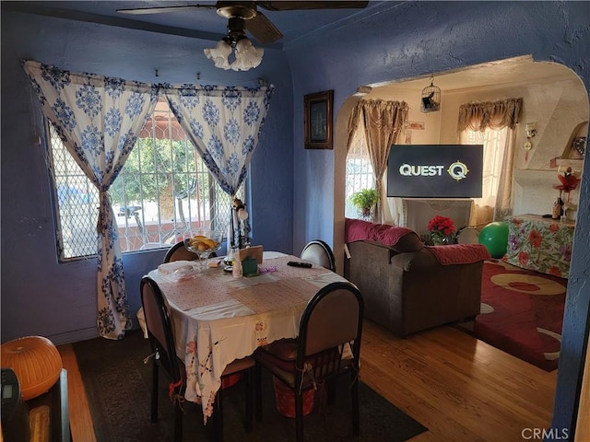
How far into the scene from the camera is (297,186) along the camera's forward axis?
166 inches

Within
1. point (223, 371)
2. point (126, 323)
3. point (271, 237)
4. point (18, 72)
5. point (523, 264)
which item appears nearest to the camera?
point (223, 371)

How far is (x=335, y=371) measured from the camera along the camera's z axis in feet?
7.02

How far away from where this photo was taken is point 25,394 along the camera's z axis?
130 cm

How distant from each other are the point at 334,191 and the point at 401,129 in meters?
2.63

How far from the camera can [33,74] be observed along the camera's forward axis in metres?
2.87

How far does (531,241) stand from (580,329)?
11.7 feet

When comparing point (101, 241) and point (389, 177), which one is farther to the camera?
point (389, 177)

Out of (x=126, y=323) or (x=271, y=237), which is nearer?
(x=126, y=323)

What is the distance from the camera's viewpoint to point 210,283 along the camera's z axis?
7.99ft

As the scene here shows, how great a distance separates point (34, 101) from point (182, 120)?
1.09m

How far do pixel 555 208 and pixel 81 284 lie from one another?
17.3ft

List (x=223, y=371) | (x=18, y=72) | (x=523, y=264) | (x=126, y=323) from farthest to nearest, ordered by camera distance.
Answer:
(x=523, y=264) > (x=126, y=323) > (x=18, y=72) > (x=223, y=371)

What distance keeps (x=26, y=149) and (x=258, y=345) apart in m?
2.30

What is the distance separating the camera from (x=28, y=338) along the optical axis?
1563 mm

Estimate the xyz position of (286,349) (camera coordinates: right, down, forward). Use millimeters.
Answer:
(-46, 670, 2117)

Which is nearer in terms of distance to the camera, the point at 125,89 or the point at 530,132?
the point at 125,89

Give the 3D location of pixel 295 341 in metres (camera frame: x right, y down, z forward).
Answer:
(0.00, 0.67, 2.25)

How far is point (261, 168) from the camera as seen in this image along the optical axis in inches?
159

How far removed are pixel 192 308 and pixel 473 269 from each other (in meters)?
2.48

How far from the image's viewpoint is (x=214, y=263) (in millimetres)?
2748

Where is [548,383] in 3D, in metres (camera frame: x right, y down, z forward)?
(1.68, 1.08, 2.70)

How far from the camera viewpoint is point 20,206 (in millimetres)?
2979
